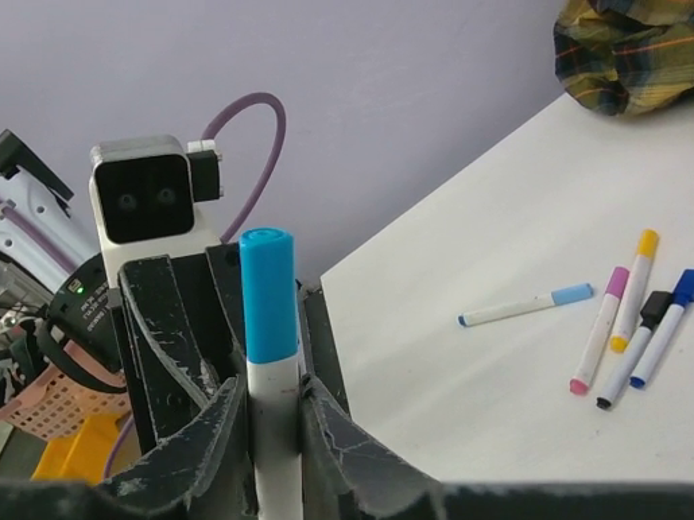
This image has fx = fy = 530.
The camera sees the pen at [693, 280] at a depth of 0.384 m.
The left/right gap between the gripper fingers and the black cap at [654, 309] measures 0.282 m to the right.
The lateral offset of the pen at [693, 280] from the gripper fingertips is 0.308 m to the right.
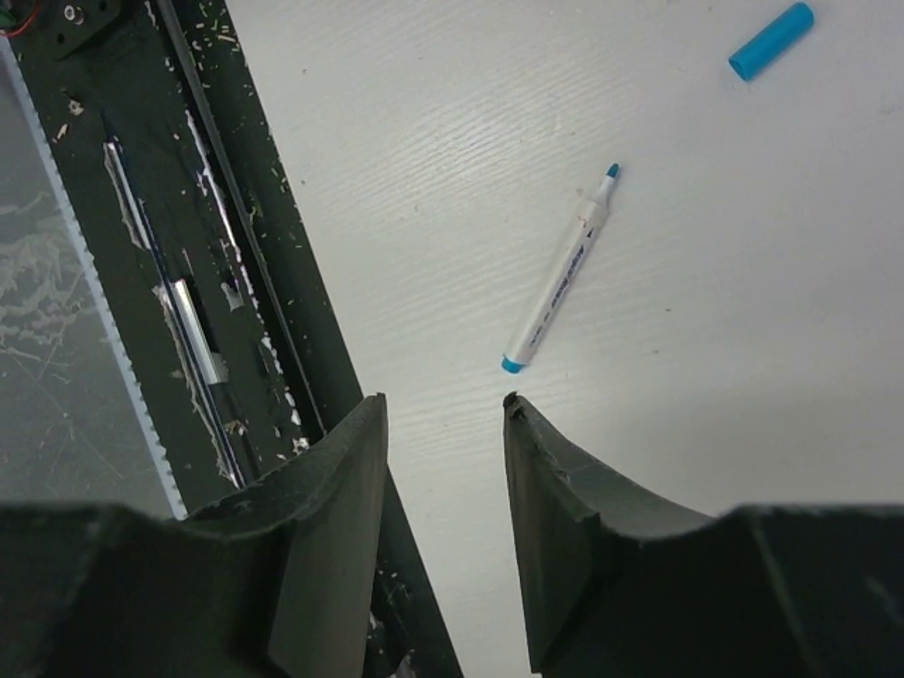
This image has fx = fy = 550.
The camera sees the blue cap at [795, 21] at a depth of 0.219 m.
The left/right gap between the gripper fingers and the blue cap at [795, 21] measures 0.141 m to the right.
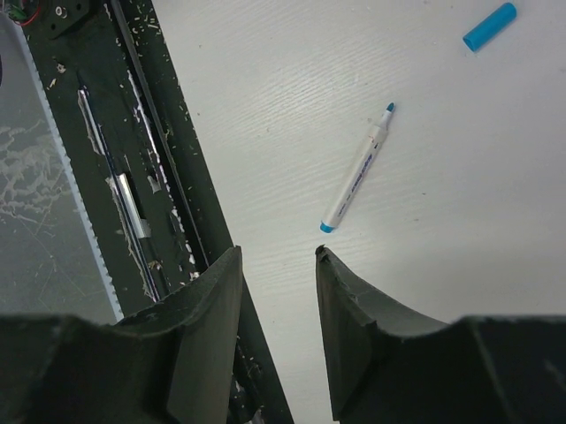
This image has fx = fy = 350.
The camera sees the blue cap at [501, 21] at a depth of 0.222 m.
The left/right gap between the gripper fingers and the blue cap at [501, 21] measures 0.145 m to the right.
